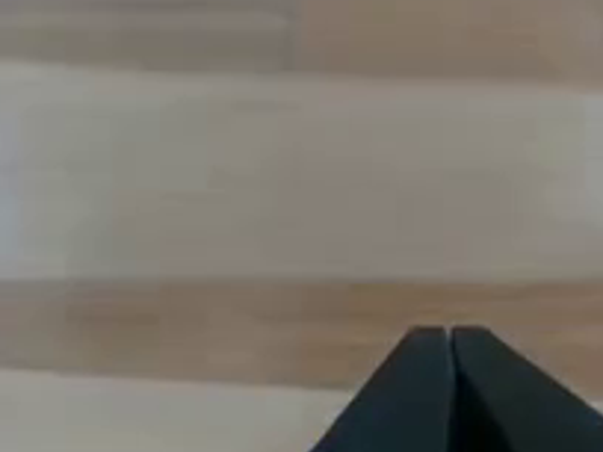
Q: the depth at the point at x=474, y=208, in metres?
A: Depth: 0.134 metres.
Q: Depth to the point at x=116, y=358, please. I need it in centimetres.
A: Somewhere near 14.2 centimetres.
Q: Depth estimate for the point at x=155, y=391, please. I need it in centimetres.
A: About 14.2 centimetres from the camera.
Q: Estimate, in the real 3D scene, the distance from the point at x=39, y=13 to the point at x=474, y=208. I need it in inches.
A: I'd say 2.6 inches.
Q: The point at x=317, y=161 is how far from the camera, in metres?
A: The point at x=317, y=161 sits about 0.135 metres away.
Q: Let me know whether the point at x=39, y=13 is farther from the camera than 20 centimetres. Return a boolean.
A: false
